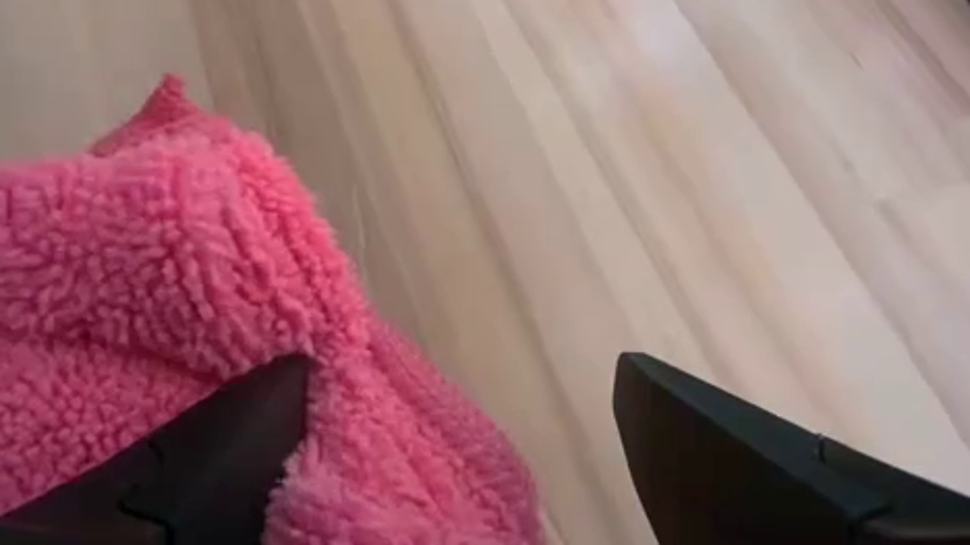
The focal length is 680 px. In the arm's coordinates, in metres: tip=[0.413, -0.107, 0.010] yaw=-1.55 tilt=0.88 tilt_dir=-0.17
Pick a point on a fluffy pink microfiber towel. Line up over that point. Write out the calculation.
Fluffy pink microfiber towel: pixel (5, 311)
Going straight down, the gripper lands at: (465, 387)
Error right in the image ~ -0.072 m
Error up in the image ~ 0.004 m
Image right, in the arm's axes = (cos(yaw), sin(yaw)) = (cos(-1.55), sin(-1.55)) = (0.021, -1.000)
Image up, in the arm's axes = (-sin(yaw), cos(yaw)) = (1.000, 0.021)
Move = error right * image right + error up * image up = -0.072 * (0.021, -1.000) + 0.004 * (1.000, 0.021) = (0.002, 0.072) m
Goal = tip + move = (0.413, -0.107) + (0.002, 0.072) = (0.415, -0.035) m
Length of the move = sqrt(0.002**2 + 0.072**2) = 0.072 m
Lined up to begin with (within 0.02 m)? 0.072 >= 0.02, so no
